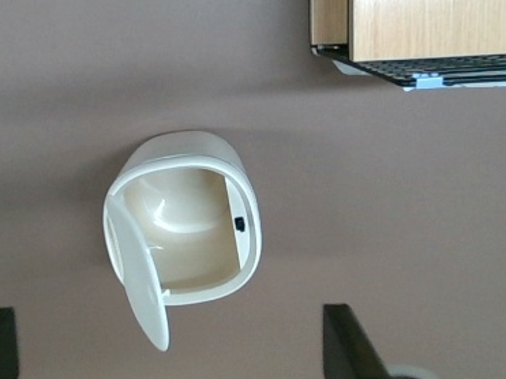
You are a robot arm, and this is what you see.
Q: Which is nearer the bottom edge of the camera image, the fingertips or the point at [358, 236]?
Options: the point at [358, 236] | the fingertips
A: the fingertips
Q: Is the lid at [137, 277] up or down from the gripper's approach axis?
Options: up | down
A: down
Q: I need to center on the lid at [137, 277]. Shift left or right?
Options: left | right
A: left
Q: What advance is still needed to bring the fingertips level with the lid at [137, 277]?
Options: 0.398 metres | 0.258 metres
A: 0.258 metres
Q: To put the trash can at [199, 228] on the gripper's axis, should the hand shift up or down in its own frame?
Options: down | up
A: down
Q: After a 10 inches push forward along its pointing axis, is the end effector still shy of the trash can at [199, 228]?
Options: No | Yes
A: Yes
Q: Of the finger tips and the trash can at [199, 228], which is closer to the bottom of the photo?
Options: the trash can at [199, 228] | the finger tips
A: the finger tips
